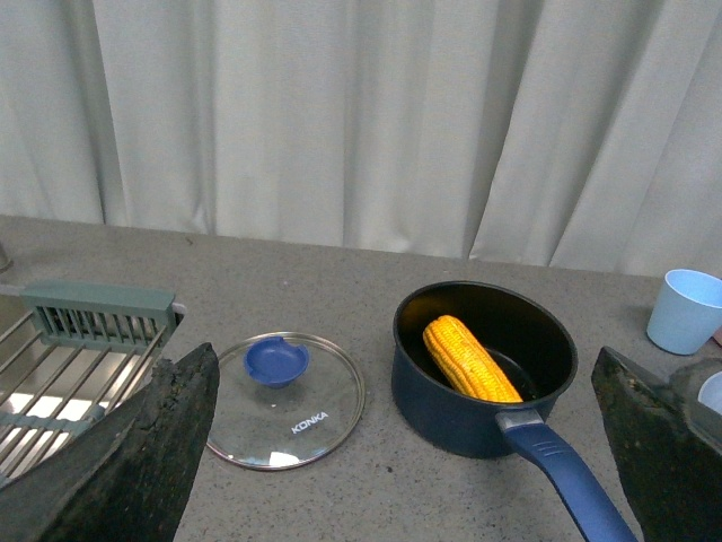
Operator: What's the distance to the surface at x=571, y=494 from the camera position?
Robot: 28 centimeters.
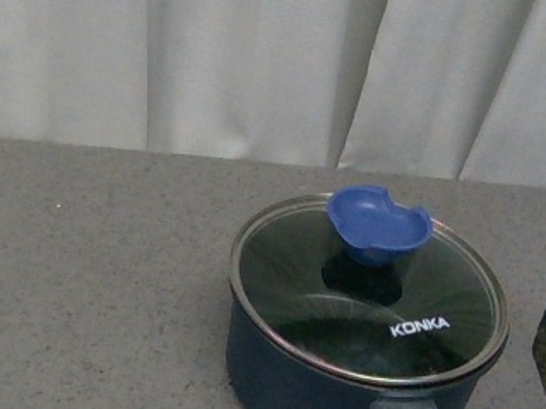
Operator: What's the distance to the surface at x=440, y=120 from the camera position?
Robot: 71 centimeters.
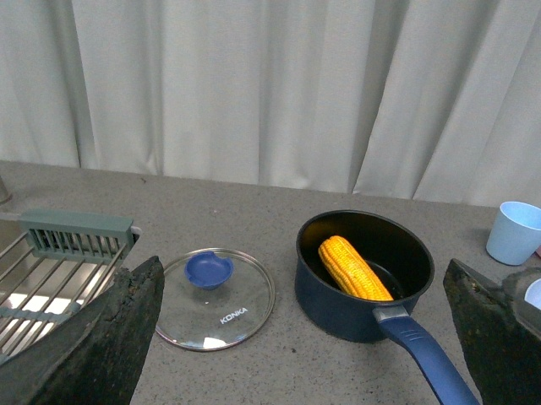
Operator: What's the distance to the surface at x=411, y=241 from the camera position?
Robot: 46 centimeters.
